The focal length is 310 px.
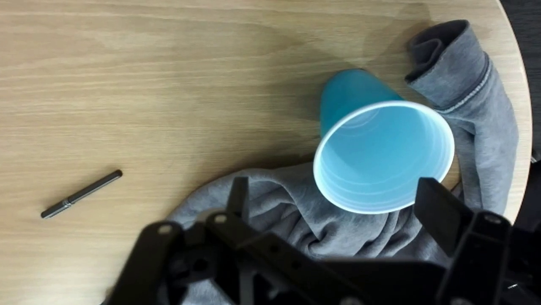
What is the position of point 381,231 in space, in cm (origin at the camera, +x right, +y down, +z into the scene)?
(10.6, 7.7, 30.6)

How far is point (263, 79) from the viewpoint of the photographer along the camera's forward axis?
30.5 cm

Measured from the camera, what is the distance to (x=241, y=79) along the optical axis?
1.005 feet

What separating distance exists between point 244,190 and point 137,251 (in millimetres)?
55

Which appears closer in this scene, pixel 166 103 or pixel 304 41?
pixel 304 41

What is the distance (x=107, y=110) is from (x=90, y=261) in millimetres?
262

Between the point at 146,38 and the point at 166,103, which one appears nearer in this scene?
the point at 146,38

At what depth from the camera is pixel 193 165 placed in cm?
36.5

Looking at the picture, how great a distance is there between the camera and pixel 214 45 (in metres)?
0.289

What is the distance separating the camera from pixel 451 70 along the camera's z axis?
250 mm

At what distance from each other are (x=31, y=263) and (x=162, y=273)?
20.32 inches

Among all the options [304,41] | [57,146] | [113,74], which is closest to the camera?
[304,41]

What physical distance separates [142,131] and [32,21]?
5.25 inches

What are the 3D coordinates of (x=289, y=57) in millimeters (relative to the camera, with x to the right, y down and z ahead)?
(15, -90, 293)

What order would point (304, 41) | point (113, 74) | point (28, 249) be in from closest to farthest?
point (304, 41) → point (113, 74) → point (28, 249)

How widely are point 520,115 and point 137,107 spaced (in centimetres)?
39.8

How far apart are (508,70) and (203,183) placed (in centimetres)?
34.0

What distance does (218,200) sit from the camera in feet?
1.153

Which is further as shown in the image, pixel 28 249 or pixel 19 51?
pixel 28 249

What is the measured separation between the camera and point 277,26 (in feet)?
0.912

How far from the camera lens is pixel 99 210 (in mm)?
401

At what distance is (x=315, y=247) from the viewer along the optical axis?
0.982ft

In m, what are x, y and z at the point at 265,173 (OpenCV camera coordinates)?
(-0.007, 0.020, 0.296)
